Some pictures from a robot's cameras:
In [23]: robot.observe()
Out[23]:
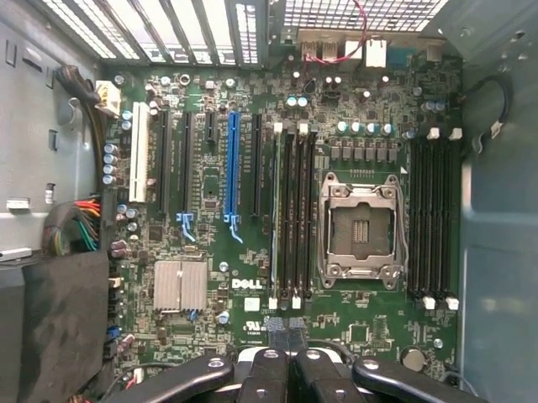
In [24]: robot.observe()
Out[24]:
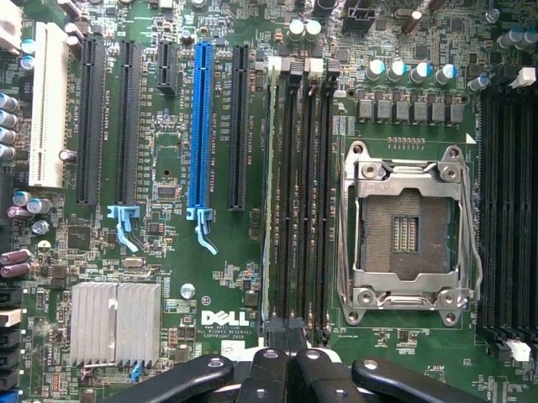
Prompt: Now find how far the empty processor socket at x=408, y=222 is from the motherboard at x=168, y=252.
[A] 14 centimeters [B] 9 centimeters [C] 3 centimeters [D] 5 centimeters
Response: A

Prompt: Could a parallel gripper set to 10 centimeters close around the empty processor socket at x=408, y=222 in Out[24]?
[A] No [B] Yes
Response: B

